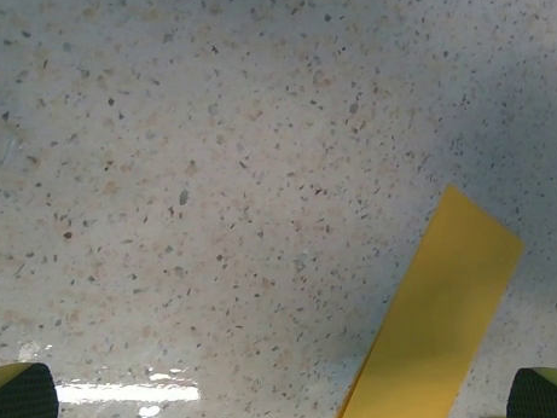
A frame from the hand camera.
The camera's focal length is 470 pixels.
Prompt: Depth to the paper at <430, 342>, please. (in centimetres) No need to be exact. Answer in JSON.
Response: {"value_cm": 28}

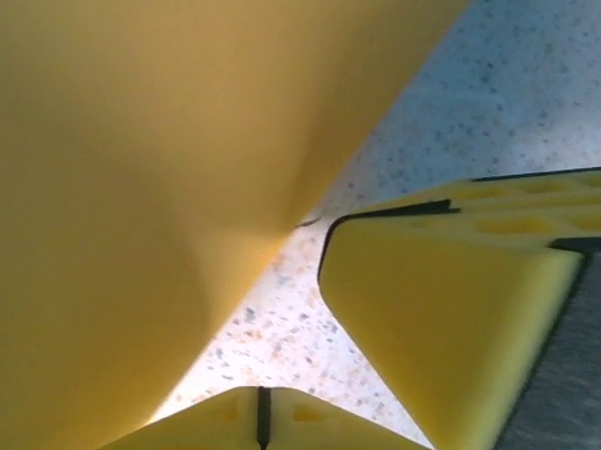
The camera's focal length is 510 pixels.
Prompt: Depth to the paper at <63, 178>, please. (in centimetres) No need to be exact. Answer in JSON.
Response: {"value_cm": 8}

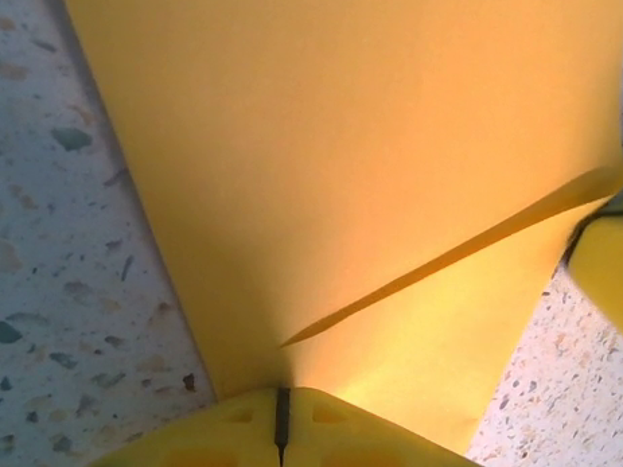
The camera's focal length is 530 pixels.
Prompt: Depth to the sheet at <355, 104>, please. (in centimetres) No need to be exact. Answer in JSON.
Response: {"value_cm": 8}

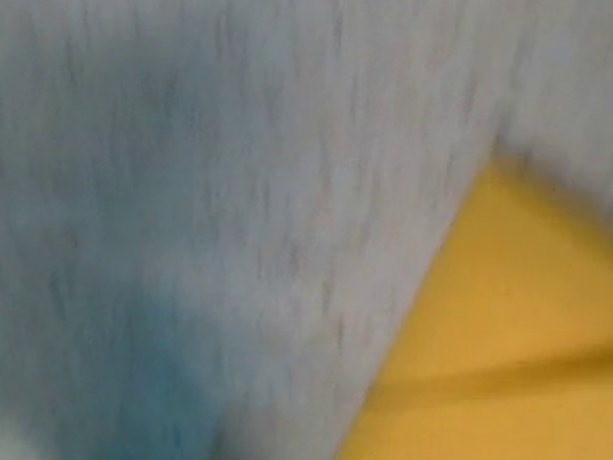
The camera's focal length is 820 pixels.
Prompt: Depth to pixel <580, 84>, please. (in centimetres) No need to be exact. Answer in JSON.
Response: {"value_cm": 13}

